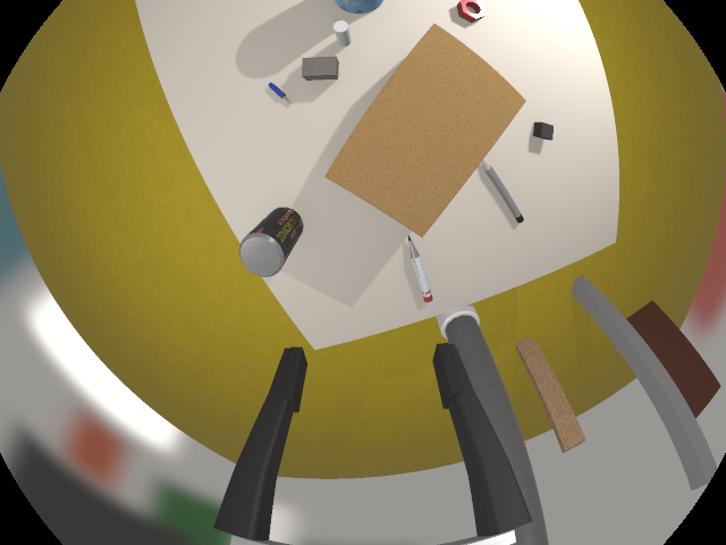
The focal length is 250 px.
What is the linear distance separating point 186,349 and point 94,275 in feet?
3.716

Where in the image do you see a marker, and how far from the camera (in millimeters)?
[420,273], 442 millimeters

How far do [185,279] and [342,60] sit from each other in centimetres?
150.9

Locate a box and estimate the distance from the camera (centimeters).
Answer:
[427, 131], 25.1 centimeters

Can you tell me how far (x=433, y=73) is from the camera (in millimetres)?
213

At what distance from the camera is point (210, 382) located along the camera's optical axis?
187.5 cm

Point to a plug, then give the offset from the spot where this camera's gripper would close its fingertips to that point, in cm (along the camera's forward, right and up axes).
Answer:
(279,92), offset (16.6, -12.8, 31.2)

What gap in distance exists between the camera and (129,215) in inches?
41.47

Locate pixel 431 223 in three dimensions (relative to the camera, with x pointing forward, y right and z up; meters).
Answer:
(0.310, 0.088, 0.063)

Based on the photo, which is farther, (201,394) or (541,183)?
(201,394)

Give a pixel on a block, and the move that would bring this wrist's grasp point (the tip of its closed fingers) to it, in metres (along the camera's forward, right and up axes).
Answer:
[320,68], offset (0.132, -0.061, 0.320)

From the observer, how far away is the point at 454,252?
1.442ft

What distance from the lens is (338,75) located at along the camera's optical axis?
0.953 feet

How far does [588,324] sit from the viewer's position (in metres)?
1.465

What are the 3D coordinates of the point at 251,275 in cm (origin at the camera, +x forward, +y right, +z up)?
(126.1, -59.8, -1.5)

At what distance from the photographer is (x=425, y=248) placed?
1.431 ft

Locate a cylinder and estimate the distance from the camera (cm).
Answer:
(342, 33), 21.6 cm

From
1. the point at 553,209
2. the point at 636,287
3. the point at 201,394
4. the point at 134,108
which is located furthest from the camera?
the point at 201,394

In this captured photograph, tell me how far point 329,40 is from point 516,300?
5.040 ft

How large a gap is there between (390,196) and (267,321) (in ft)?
4.430

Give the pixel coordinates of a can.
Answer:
[271, 242]

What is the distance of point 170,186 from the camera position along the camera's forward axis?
99.0 cm

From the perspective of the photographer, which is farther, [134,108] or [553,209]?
[134,108]
